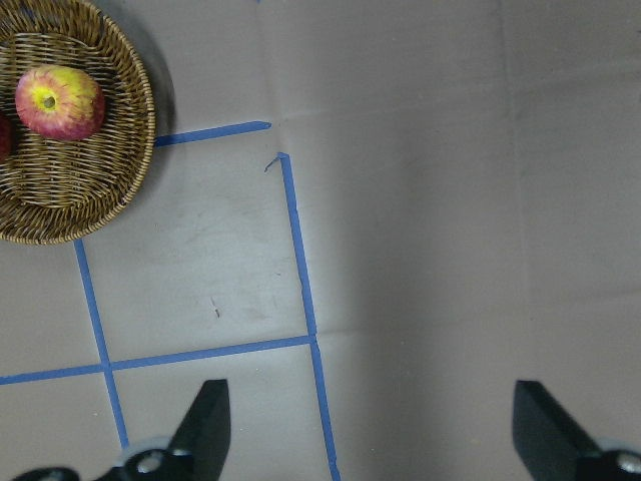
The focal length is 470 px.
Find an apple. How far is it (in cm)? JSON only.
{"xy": [58, 99], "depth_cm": 41.7}
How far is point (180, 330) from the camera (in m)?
0.52
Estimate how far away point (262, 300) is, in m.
0.51
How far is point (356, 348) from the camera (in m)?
0.52
